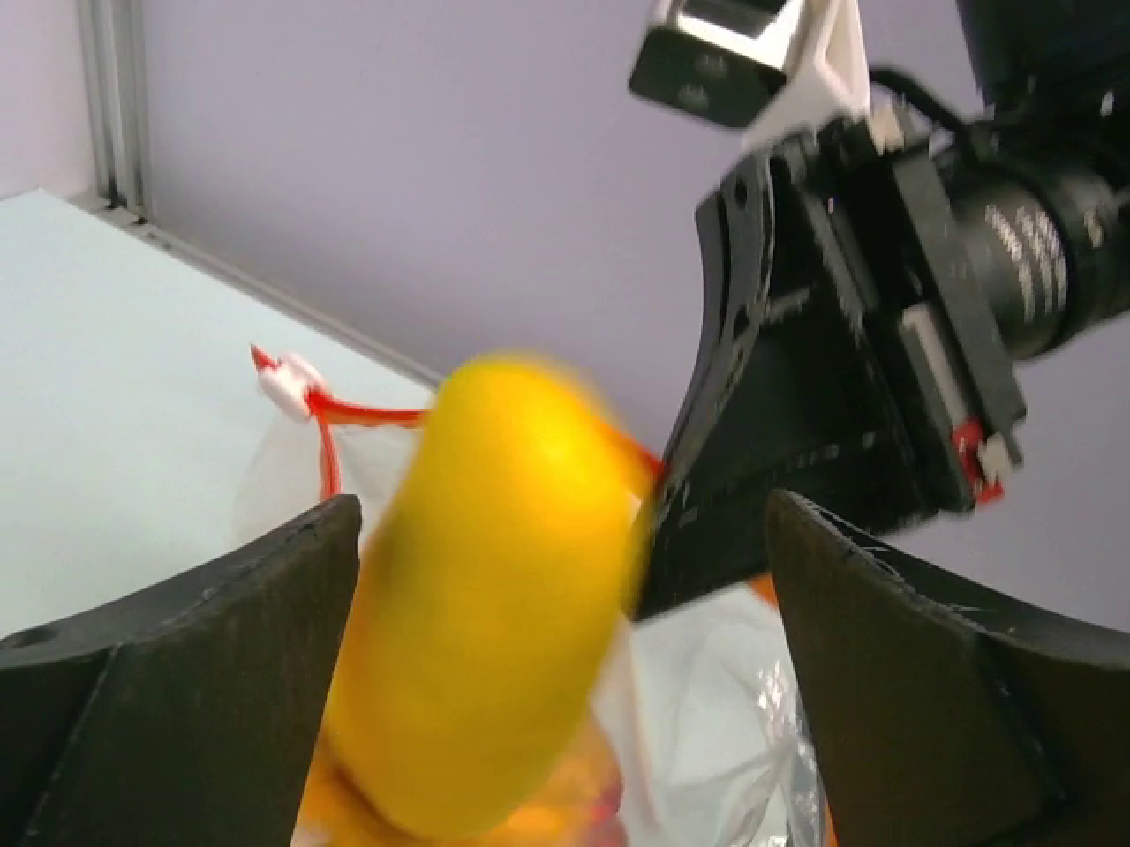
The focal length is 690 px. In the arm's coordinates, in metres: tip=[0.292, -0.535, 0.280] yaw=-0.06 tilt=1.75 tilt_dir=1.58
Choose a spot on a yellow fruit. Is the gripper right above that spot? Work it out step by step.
Yellow fruit: at (486, 602)
Where the gripper would land: (561, 504)
Error right in the image ≈ -0.010 m
Error up in the image ≈ -0.016 m
Image right, in the arm's axes = (cos(yaw), sin(yaw)) = (cos(-0.06), sin(-0.06)) = (0.998, -0.060)
Image up, in the arm's axes = (-sin(yaw), cos(yaw)) = (0.060, 0.998)
Move = error right * image right + error up * image up = -0.010 * (0.998, -0.060) + (-0.016) * (0.060, 0.998) = (-0.011, -0.015) m
Target = tip + move = (0.292, -0.535) + (-0.011, -0.015) = (0.281, -0.550) m
Length of the move = sqrt((-0.011)^2 + (-0.015)^2) = 0.019 m
Lined up (within 0.02 m)? 0.019 < 0.02, so yes
